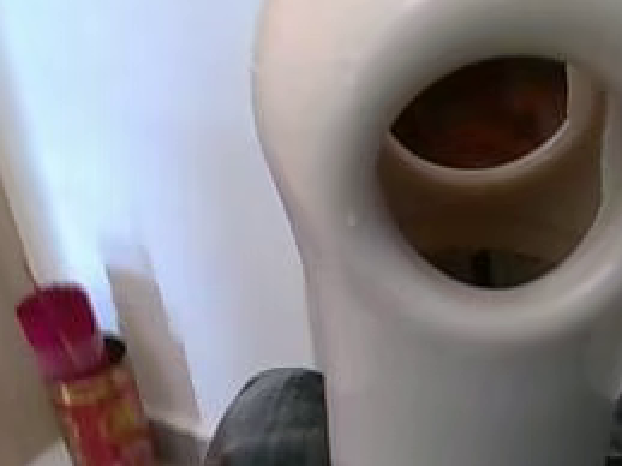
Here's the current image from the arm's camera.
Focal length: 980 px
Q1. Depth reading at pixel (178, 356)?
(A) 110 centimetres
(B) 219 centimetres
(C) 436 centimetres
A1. A

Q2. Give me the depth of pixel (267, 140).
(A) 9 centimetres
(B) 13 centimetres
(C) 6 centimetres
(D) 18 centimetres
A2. C

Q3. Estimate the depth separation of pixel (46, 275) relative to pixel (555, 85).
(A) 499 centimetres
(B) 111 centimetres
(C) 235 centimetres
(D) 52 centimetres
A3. B

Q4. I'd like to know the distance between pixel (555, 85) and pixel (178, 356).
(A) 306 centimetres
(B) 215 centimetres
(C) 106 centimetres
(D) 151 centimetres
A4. C

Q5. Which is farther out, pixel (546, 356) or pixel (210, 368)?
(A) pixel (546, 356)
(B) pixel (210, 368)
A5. B

